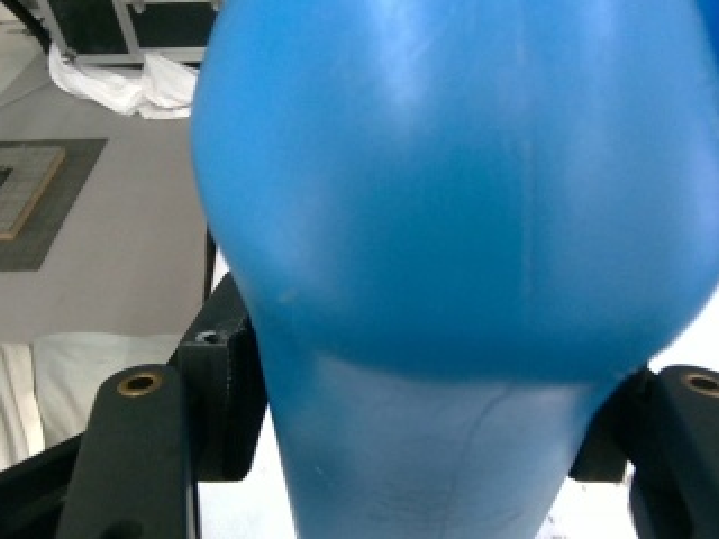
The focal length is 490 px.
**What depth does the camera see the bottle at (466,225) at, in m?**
Approx. 0.042 m.

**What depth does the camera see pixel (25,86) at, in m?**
Approx. 1.894 m.

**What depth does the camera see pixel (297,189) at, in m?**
Approx. 0.044 m.

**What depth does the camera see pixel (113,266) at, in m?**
Approx. 1.243 m.

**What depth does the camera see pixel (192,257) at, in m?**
Approx. 1.268 m.

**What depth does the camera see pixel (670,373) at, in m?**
Approx. 0.071 m.

